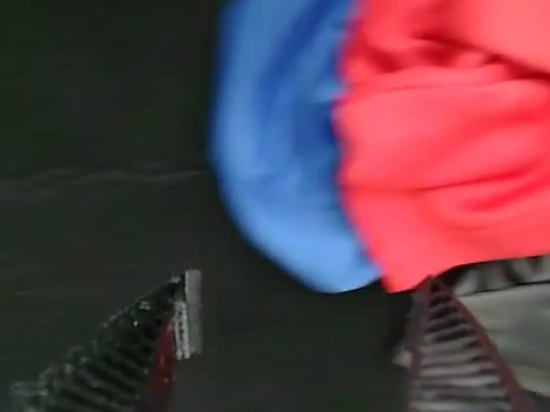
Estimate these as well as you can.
closer to camera (the point at column 369, row 404 vs the blue shirt at column 272, row 141): blue shirt at column 272, row 141
estimated depth of the point at column 142, row 183 (centimetres): 21.3
the point at column 142, row 183 to the blue shirt at column 272, row 141 straight line (centimetres): 5.6
